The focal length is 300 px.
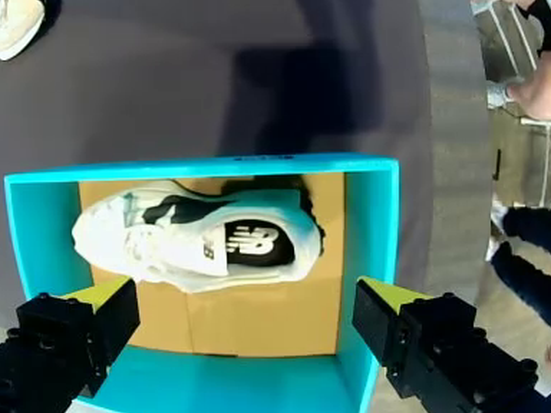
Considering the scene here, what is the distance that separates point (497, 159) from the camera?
118.6 centimetres

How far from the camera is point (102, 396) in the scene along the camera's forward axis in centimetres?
29.2

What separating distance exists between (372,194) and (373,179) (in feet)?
0.05

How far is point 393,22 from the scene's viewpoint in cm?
32.8

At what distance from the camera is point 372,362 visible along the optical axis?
0.27 m

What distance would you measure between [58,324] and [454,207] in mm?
450

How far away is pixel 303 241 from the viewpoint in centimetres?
26.1

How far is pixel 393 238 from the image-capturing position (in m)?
0.24

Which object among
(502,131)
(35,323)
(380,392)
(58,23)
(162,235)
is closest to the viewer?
(35,323)

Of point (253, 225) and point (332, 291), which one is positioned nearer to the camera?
point (253, 225)

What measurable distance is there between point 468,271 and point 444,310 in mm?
423

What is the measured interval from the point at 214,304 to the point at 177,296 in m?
0.05

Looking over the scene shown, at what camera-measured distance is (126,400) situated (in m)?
0.30

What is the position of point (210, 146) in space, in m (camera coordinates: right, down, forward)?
(-0.078, -0.071, 0.353)

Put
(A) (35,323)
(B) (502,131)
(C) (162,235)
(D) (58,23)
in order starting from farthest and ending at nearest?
(B) (502,131), (D) (58,23), (C) (162,235), (A) (35,323)

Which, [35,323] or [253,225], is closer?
[35,323]

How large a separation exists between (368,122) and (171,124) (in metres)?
0.24

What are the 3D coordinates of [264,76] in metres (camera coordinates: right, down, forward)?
(-0.011, -0.154, 0.338)

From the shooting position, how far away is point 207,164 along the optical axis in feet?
0.74

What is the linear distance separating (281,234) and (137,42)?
0.995ft

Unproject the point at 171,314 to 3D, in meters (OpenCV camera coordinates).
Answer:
(-0.142, 0.157, 0.393)

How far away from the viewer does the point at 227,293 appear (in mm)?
388

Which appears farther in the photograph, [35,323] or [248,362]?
[248,362]
